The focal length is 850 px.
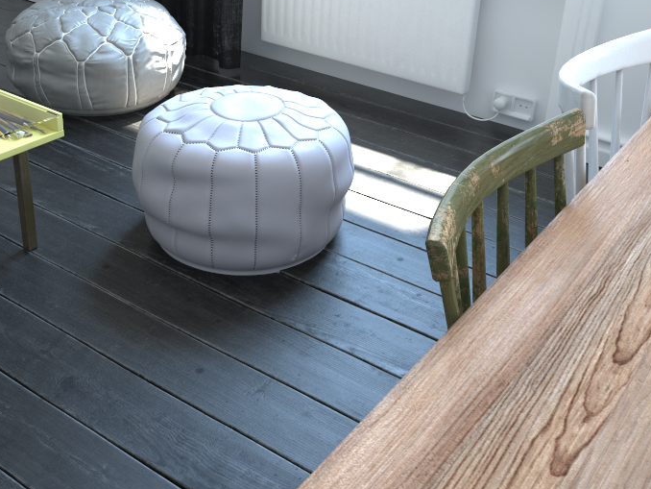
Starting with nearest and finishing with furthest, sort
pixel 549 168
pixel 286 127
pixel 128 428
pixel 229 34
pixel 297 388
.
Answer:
pixel 128 428
pixel 297 388
pixel 286 127
pixel 549 168
pixel 229 34

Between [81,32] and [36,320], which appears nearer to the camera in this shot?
[36,320]

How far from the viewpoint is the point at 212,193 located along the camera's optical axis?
2114 millimetres

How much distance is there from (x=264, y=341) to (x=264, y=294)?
0.19m

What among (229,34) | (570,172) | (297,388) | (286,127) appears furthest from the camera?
(229,34)

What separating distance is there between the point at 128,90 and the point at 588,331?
8.01 feet

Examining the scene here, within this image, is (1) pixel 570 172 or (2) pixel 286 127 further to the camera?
(2) pixel 286 127

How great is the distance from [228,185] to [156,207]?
22cm

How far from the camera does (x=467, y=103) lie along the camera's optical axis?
3305 mm

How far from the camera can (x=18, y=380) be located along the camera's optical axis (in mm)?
1889

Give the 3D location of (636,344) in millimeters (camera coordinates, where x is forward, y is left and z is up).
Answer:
(910, -328, -104)

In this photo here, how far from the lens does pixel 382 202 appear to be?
8.77ft

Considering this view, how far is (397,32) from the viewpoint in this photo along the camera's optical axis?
10.7 feet

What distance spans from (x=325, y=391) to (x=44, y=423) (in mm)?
589

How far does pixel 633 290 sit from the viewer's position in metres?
1.00

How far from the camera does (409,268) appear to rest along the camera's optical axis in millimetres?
2342

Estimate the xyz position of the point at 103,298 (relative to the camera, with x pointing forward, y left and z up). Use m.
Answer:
(2.16, 0.56, -0.13)

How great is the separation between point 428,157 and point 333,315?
3.33 feet

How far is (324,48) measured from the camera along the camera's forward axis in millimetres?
3479

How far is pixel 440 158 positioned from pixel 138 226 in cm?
110

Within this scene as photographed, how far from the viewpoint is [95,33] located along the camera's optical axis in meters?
2.97

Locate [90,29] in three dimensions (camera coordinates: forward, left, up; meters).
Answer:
(2.97, 0.84, 0.77)
